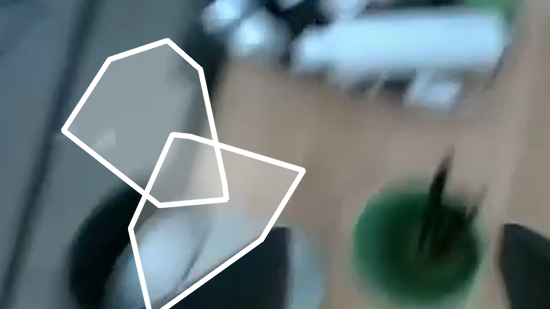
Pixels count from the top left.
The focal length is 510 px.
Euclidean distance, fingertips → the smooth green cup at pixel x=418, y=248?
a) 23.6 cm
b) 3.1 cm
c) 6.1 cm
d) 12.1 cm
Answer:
a) 23.6 cm
